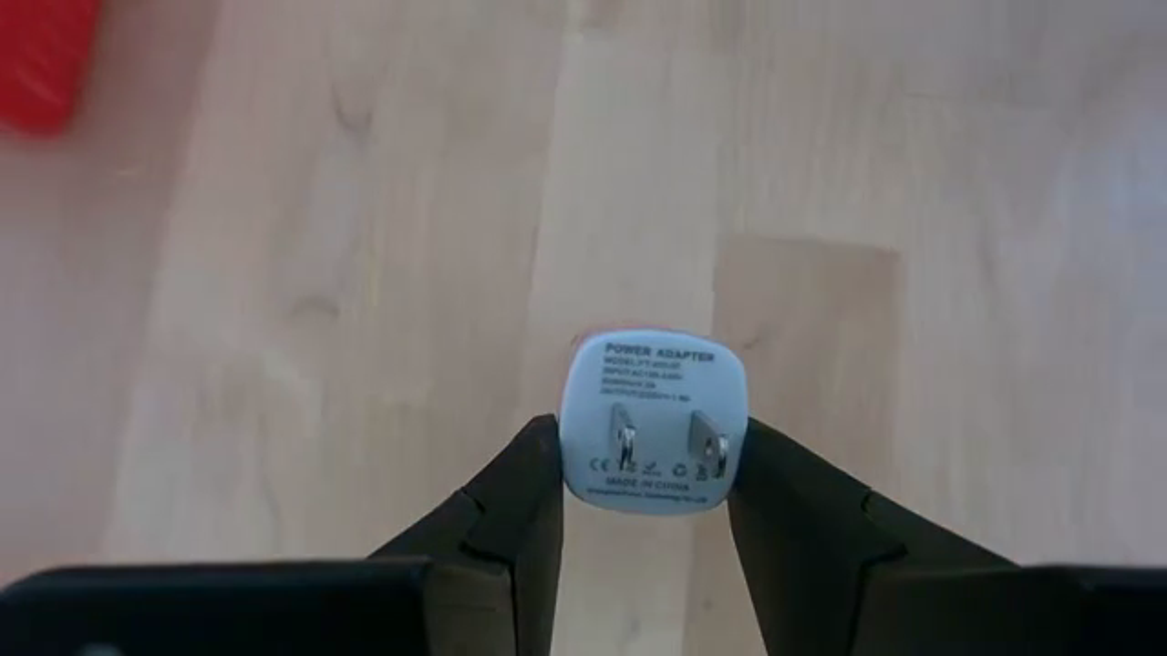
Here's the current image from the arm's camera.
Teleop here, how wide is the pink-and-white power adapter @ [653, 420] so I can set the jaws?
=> The pink-and-white power adapter @ [653, 420]: about 30 millimetres.
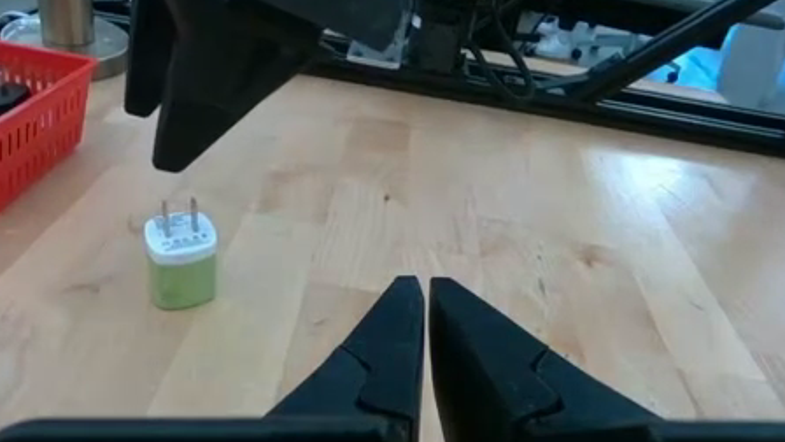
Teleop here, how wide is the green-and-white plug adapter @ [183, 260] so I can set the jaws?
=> The green-and-white plug adapter @ [183, 260]: about 29 millimetres.
